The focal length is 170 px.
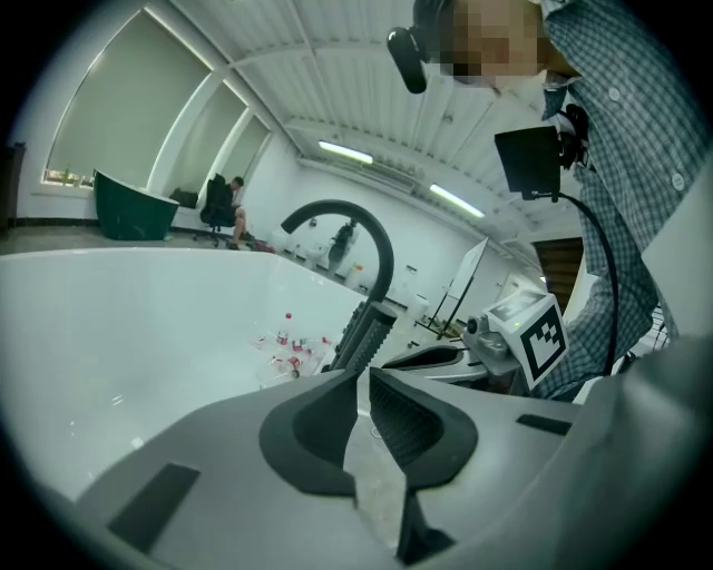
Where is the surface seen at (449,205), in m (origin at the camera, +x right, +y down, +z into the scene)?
(2.283, -2.089, 3.879)

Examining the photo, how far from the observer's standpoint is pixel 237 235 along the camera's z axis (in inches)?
105.88

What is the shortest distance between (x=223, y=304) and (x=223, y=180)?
3.21m

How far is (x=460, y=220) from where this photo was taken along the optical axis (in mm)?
3859

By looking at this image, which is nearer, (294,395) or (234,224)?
(294,395)

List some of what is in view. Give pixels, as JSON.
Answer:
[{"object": "rod", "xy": [364, 328]}]

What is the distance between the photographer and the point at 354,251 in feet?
15.12

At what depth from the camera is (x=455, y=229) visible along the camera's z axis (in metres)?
4.20

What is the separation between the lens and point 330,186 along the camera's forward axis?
435.6cm

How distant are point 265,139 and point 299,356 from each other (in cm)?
460.4

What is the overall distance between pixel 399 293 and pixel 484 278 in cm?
260.5

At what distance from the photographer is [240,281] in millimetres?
820

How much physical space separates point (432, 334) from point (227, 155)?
18.389ft

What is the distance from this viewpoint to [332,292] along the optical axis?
112.1 centimetres

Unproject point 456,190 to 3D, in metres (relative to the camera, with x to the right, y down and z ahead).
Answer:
(1.978, -1.986, 3.009)

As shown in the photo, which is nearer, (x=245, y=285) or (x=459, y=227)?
(x=245, y=285)

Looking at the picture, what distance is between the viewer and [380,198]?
4.29 m

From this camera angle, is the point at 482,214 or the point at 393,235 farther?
the point at 393,235
